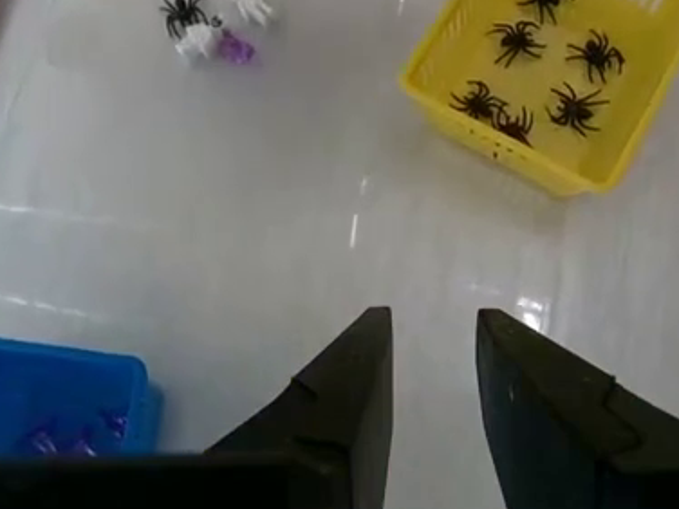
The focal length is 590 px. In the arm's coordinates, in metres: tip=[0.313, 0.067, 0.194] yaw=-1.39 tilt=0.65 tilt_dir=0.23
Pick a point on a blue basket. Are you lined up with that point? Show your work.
Blue basket: pixel (0, 407)
Going straight down, the gripper lands at: (421, 381)
Error right in the picture ≈ -0.213 m
Error up in the picture ≈ -0.012 m
Picture right, in the arm's axes = (cos(yaw), sin(yaw)) = (cos(-1.39), sin(-1.39)) = (0.180, -0.984)
Picture up, in the arm's axes = (-sin(yaw), cos(yaw)) = (0.984, 0.180)
Move = error right × picture right + error up × picture up = -0.213 × (0.180, -0.984) + (-0.012) × (0.984, 0.180) = (-0.050, 0.207) m
New position = tip + move = (0.313, 0.067) + (-0.050, 0.207) = (0.263, 0.274) m
Length of the move = √((-0.050)² + 0.207²) = 0.213 m
Lined up (within 0.02 m)? 0.213 ≥ 0.02, so no
